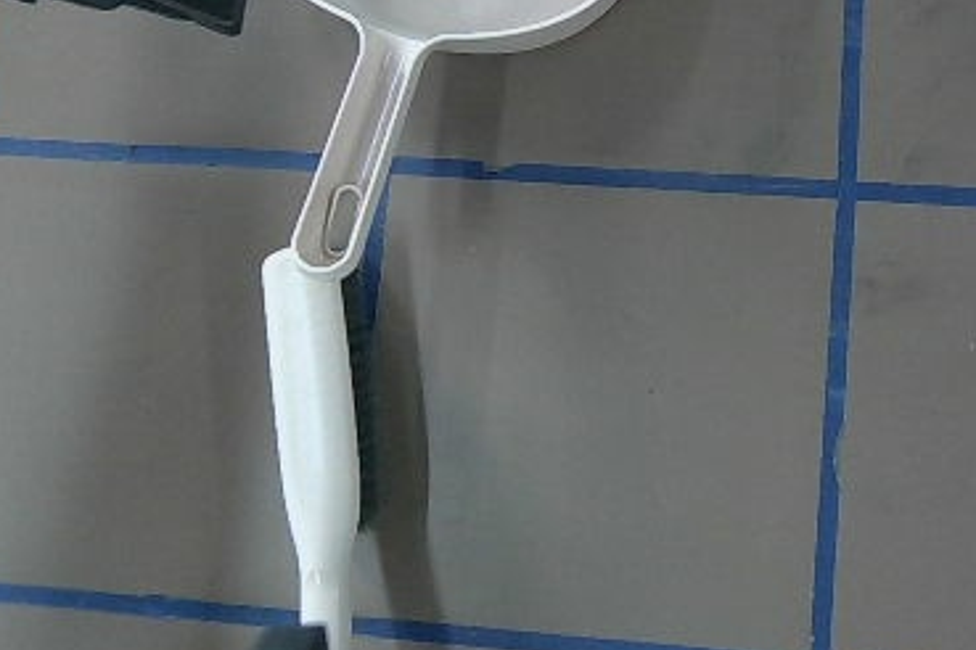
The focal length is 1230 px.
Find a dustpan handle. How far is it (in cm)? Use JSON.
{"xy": [347, 188], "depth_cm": 57.6}
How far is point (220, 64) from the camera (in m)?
0.670
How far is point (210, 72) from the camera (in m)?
0.670
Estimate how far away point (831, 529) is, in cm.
61.0
